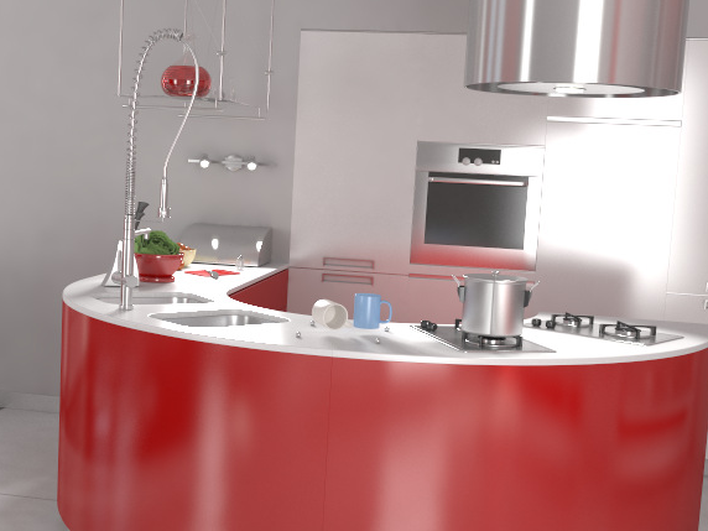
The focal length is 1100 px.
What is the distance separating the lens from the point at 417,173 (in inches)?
212

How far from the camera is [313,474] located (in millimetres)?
3092

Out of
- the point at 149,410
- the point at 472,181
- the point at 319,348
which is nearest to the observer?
the point at 319,348

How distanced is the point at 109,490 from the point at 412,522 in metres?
1.00

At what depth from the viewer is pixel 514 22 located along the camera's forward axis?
10.5ft

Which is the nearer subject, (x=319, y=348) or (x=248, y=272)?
(x=319, y=348)

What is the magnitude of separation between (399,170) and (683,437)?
225cm

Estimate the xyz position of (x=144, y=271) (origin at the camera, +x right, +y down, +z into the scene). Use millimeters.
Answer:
(-844, 25, 4364)

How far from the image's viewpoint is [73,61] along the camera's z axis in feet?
18.2

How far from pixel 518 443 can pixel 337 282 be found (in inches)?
96.3

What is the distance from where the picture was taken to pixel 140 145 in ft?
18.2

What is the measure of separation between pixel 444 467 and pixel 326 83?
109 inches

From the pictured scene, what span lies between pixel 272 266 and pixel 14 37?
6.02 feet

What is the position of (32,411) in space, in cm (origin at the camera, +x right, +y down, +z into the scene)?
(-171, 78, 572)

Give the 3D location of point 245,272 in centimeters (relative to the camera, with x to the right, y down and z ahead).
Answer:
(-49, 3, 494)

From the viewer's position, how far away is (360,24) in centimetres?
535

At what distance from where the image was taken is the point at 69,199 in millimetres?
5623

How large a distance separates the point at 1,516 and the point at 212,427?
136cm

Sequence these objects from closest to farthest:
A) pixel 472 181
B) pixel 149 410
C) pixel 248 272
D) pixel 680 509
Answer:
pixel 149 410
pixel 680 509
pixel 248 272
pixel 472 181

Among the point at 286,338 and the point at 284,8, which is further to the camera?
the point at 284,8

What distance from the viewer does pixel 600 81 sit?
3.14m

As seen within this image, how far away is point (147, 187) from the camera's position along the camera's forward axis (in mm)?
5563

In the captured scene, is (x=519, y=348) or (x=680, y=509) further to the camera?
(x=680, y=509)
